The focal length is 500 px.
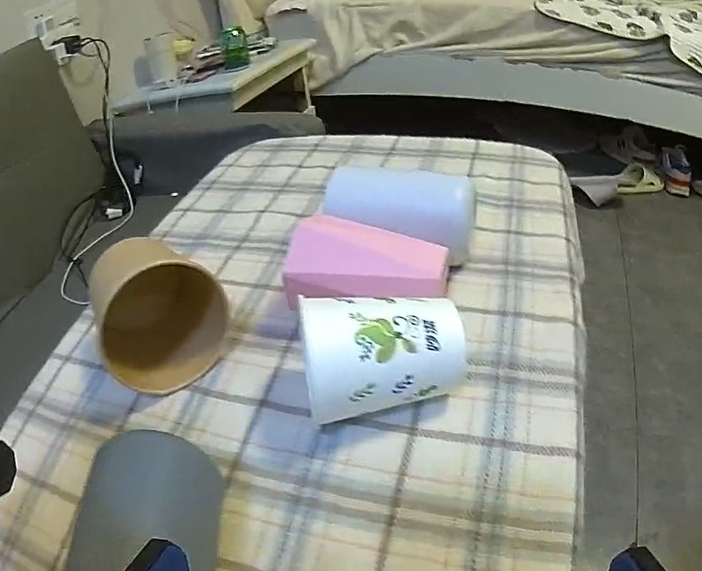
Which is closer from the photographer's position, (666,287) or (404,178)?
(404,178)

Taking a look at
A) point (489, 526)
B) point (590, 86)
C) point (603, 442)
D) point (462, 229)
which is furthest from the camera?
point (590, 86)

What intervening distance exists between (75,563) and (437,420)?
0.202 m

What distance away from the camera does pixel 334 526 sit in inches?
8.95

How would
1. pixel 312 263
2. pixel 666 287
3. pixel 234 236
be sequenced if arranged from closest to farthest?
pixel 312 263, pixel 234 236, pixel 666 287

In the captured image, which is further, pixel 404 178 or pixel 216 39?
pixel 216 39

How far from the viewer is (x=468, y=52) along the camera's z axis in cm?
140.2

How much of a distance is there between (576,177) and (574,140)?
11.97 inches

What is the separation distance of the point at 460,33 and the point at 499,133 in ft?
1.777

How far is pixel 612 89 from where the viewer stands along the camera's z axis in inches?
51.02

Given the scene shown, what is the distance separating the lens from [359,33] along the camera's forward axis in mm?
1485

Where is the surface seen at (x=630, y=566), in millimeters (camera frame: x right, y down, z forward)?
(57, 55, 80)

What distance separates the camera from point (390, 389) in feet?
0.814

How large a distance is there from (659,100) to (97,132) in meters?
1.497

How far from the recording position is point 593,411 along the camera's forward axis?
2.775 feet

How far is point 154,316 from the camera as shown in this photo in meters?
0.369

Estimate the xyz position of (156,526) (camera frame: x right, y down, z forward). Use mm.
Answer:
(-85, 96, 184)

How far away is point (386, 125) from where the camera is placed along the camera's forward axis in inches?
71.93

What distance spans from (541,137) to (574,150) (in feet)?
0.461

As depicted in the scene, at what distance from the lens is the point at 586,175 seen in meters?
1.515

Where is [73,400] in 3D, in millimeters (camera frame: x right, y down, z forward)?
(-204, 72, 323)

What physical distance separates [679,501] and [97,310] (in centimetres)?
88.2

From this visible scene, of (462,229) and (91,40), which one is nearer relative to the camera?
(462,229)
